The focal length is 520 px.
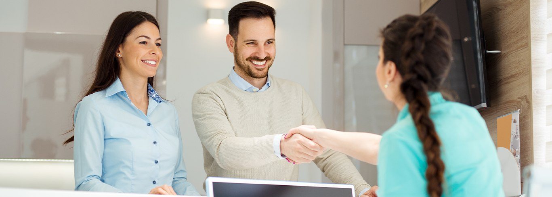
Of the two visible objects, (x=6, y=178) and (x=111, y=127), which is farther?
(x=6, y=178)

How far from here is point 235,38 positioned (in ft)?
9.20

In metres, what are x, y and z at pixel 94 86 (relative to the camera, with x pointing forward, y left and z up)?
(2.30, 0.80, 0.05)

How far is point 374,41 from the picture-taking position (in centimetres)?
378

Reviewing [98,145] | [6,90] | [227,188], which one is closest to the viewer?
[227,188]

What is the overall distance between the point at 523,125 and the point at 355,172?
775 mm

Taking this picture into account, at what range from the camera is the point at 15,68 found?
3479 millimetres

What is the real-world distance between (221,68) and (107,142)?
1813 millimetres

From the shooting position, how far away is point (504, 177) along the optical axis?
2.44 metres

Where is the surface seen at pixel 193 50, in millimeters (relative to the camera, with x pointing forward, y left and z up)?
(3839, 610, 356)

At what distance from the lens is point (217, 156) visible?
227 centimetres

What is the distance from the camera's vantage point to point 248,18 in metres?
2.75

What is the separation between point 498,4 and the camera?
2688 mm

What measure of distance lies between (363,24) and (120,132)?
218cm

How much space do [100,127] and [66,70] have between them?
162 centimetres

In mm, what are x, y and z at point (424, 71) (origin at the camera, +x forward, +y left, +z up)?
(1005, -287, 53)

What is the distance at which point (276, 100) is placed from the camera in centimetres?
271

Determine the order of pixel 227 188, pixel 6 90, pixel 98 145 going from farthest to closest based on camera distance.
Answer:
1. pixel 6 90
2. pixel 98 145
3. pixel 227 188

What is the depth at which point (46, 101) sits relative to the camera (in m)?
3.49

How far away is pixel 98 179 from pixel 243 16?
1173 mm

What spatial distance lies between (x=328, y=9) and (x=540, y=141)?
194cm

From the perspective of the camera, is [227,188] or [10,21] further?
[10,21]

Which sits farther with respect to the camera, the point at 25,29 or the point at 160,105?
the point at 25,29
